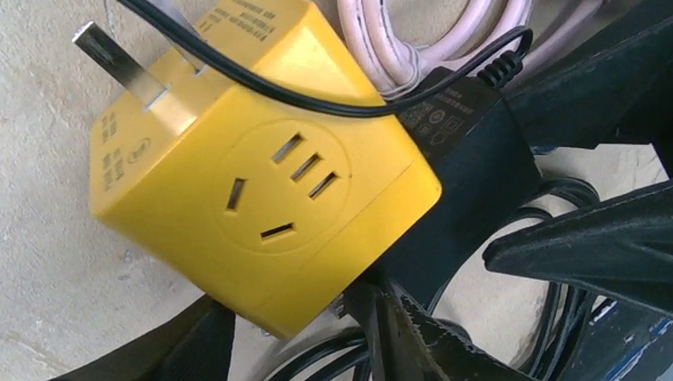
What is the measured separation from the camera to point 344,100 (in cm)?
10.3

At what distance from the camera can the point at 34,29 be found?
12.5cm

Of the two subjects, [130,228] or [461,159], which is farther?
[461,159]

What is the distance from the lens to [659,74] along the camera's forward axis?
0.518ft

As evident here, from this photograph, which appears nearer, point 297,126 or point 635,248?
point 297,126

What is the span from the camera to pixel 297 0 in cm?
10.2

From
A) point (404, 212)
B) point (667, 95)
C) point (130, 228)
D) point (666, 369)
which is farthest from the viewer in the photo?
point (666, 369)

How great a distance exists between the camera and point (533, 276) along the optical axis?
150 millimetres

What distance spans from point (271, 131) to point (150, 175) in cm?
2.5

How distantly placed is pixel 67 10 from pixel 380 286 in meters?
0.111

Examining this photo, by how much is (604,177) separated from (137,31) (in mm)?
235

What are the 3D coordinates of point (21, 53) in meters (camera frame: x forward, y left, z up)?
(0.126, 0.081, 0.035)

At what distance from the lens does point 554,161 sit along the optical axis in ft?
0.774

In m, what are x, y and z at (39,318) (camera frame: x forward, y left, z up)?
(0.149, 0.092, -0.040)

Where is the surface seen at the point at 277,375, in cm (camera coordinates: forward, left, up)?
(19.4, 2.4, -7.4)

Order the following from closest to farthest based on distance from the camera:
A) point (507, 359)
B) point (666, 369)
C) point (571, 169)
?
point (571, 169) < point (507, 359) < point (666, 369)

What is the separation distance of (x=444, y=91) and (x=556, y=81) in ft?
0.122

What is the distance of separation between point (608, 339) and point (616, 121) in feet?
0.666

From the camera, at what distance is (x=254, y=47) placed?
0.327 feet

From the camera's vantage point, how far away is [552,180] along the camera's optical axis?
22.3 centimetres

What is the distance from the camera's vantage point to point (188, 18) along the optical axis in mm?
142

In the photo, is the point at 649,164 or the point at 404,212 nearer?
the point at 404,212

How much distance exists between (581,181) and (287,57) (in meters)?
0.185
